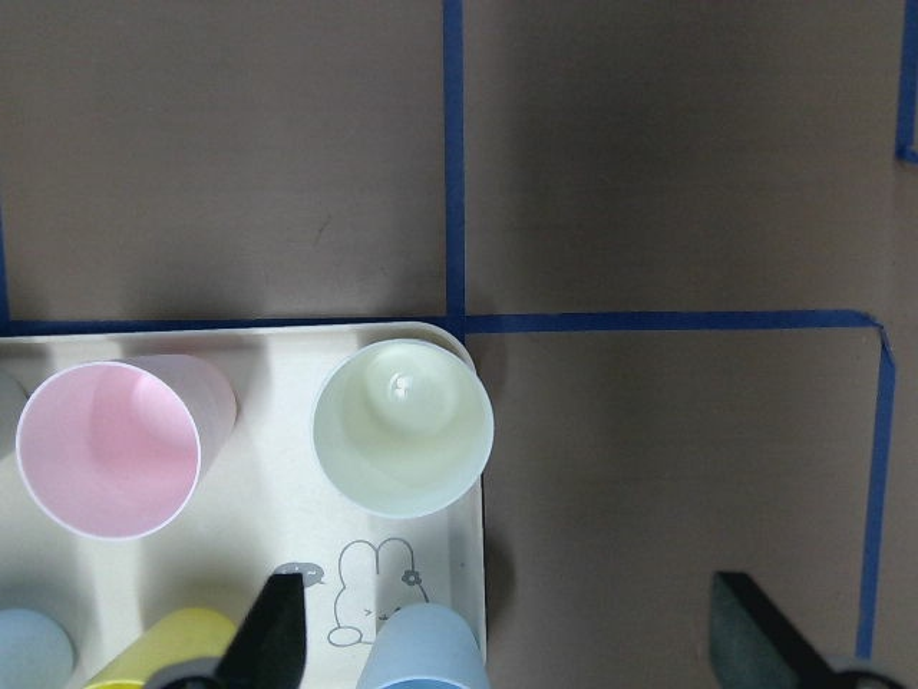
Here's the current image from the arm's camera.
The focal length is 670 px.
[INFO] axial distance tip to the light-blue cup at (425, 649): 15.0 centimetres
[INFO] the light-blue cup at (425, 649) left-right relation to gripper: left
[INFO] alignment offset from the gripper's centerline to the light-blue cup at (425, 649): left 3.2 centimetres, then down 10.6 centimetres
